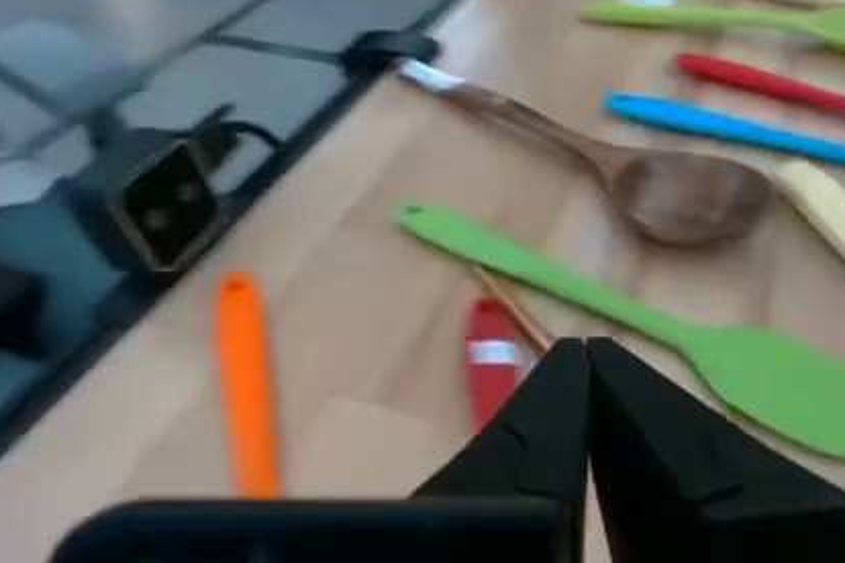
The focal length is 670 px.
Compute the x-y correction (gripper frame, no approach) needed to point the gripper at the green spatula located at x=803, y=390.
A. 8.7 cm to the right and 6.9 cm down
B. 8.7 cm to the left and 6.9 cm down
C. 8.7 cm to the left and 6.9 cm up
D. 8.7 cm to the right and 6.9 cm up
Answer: A
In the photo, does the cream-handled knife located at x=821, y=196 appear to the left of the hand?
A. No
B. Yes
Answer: A
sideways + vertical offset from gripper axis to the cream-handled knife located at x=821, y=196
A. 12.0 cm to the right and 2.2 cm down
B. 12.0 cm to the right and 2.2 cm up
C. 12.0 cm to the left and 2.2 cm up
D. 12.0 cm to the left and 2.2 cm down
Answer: A
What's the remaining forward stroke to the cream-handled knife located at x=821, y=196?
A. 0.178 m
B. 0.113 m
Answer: A
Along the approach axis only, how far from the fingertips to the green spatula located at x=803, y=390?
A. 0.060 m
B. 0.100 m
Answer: B
